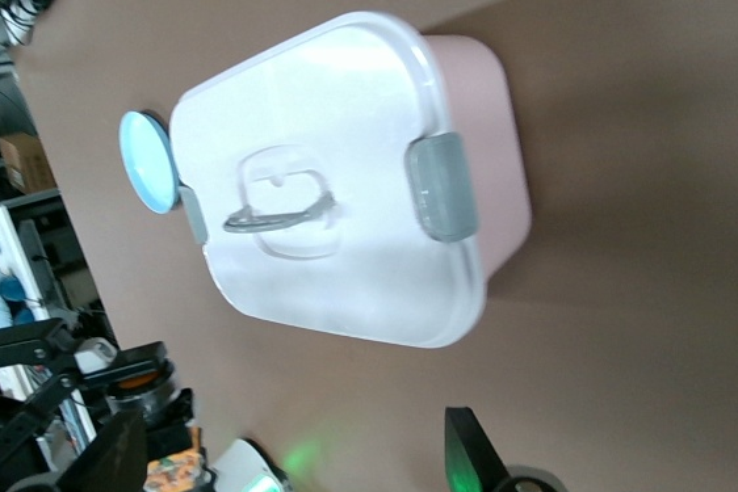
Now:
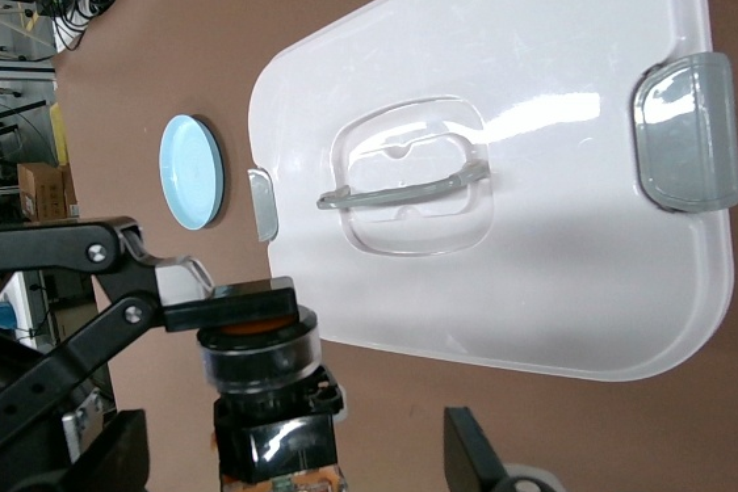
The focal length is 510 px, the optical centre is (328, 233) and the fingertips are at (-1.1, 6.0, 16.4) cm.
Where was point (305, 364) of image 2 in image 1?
[170, 394]
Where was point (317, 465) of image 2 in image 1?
[182, 449]
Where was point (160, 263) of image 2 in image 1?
[77, 350]
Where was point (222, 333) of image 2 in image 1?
[119, 387]
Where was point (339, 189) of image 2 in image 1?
[243, 208]
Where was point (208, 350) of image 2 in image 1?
[111, 399]
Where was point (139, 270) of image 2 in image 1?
[66, 356]
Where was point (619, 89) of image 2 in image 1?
[397, 154]
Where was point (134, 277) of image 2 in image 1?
[63, 361]
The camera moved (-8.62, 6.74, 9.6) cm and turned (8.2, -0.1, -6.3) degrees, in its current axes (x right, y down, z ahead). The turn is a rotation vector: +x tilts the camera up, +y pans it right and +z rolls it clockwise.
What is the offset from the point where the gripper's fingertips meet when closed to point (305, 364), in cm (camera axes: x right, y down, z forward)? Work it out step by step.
Same point in image 1: (170, 394)
Lens distortion: small
With the camera's turn undone = (170, 394) rotated by (-8.2, 0.1, 6.3) degrees = (140, 459)
Parallax in x = 140 - 305 = -165 px
Pixels from centre = 140 - 328 = -188 px
Depth = (focal length · move right - pixels from centre · move ahead) / parallax = (510 · (-8.62) - (-188) · 9.6) / (-165) = (-4396.2 - (-1804.8)) / (-165) = -2591.4 / (-165) = 15.7 cm
Right of the camera = (x - centre x) · depth / focal length = (305 - 328) · 15.7 / 510 = -0.7 cm
Down from the camera = (y - centre y) · depth / focal length = (364 - 233) · 15.7 / 510 = 4.0 cm
Offset = (right, down, depth) - fingertips = (-0.7, 4.0, 15.7) - (-1.1, 6.0, 16.4) = (0.4, -2.0, -0.7) cm
Between the fingers? no
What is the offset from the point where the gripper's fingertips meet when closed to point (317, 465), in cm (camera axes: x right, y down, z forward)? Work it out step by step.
Same point in image 1: (182, 449)
Lens distortion: small
With the camera's turn undone = (182, 449) rotated by (-8.2, 0.1, 6.3) degrees = (144, 522)
Parallax in x = 144 - 317 = -173 px
Pixels from centre = 144 - 328 = -184 px
Depth = (focal length · move right - pixels from centre · move ahead) / parallax = (510 · (-8.62) - (-184) · 9.6) / (-173) = (-4396.2 - (-1766.4)) / (-173) = -2629.8 / (-173) = 15.2 cm
Right of the camera = (x - centre x) · depth / focal length = (317 - 328) · 15.2 / 510 = -0.3 cm
Down from the camera = (y - centre y) · depth / focal length = (465 - 233) · 15.2 / 510 = 6.9 cm
Offset = (right, down, depth) - fingertips = (-0.3, 6.9, 15.2) - (-1.1, 6.0, 16.4) = (0.8, 0.9, -1.2) cm
Between the fingers? yes
